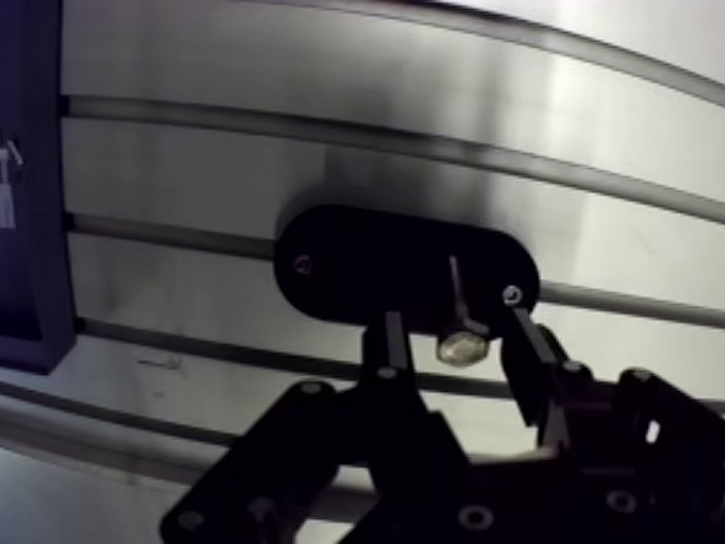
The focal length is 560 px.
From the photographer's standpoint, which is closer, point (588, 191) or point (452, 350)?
point (452, 350)

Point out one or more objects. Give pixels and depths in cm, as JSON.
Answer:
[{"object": "black oval plate", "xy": [356, 261], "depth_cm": 20.8}, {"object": "bolt", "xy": [462, 349], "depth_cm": 17.4}, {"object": "slotted table", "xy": [546, 174], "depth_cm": 20.9}]

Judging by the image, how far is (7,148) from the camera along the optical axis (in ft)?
0.63

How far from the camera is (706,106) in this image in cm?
19.0

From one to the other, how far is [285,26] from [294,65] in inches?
0.59

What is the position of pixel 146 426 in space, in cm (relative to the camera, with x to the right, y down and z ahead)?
(-10.8, 7.7, 25.7)

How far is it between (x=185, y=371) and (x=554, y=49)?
206 millimetres

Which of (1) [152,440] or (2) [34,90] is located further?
(1) [152,440]

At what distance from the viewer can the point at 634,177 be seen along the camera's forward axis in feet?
0.67

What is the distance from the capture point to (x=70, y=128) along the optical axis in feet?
0.65

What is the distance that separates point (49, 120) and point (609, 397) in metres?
0.21

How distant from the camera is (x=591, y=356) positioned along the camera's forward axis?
234 millimetres

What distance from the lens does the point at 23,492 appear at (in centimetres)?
26.2

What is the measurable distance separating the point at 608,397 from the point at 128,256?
0.19 m

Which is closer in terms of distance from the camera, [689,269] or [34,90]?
[34,90]

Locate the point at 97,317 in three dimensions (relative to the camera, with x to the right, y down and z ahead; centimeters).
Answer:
(-11.9, 2.0, 23.0)

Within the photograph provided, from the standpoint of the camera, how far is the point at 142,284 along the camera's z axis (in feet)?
0.73

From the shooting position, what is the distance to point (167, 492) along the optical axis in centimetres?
25.3
